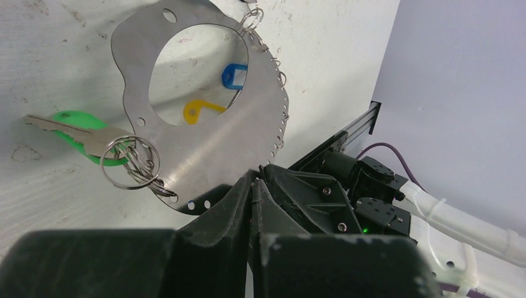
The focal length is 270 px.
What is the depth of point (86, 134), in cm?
13.7
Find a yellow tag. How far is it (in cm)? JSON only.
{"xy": [196, 105], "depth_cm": 21.7}
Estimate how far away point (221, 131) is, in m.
0.160
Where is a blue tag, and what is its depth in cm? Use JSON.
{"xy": [234, 72], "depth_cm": 23.4}
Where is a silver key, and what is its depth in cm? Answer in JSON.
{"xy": [95, 139], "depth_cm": 13.7}
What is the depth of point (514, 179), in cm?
57.1
